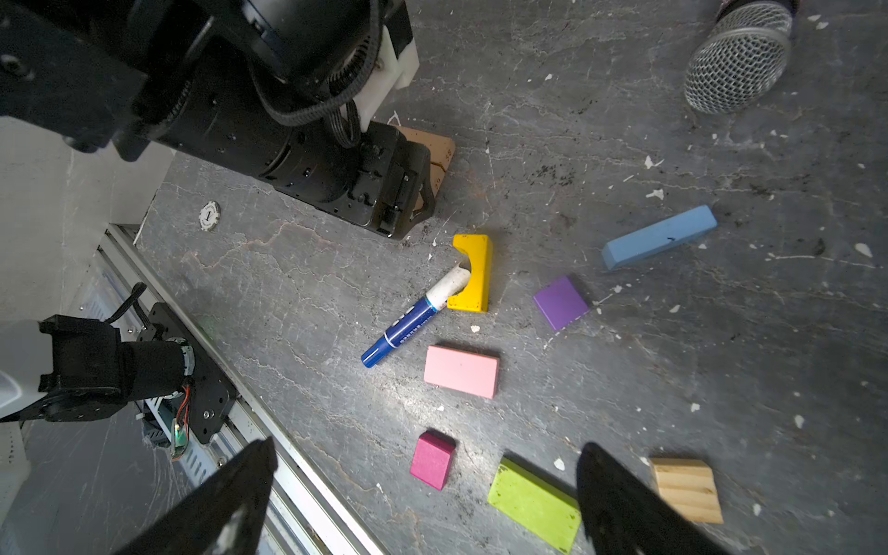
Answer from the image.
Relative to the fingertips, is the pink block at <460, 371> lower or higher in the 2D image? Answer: The pink block at <460, 371> is higher in the 2D image.
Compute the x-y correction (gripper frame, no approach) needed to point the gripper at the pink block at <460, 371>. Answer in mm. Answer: The gripper should go 31 mm right and 90 mm down.
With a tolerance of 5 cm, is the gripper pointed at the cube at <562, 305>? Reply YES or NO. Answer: NO
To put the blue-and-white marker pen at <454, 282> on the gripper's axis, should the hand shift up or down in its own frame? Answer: Move the gripper down.
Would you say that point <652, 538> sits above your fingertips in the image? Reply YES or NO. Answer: NO.
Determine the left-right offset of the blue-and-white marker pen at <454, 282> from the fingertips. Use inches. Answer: Maybe 1.1 in right.
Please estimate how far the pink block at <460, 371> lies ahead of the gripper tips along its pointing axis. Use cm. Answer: It's 13.3 cm.
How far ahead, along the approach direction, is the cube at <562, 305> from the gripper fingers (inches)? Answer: Around 5.4 in forward.
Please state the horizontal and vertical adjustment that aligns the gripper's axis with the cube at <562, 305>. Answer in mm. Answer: Aligning the claw with the cube at <562, 305> in the tool frame takes 105 mm right and 34 mm down.
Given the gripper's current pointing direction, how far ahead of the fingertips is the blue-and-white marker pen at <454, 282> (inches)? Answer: About 6.7 in along the axis.
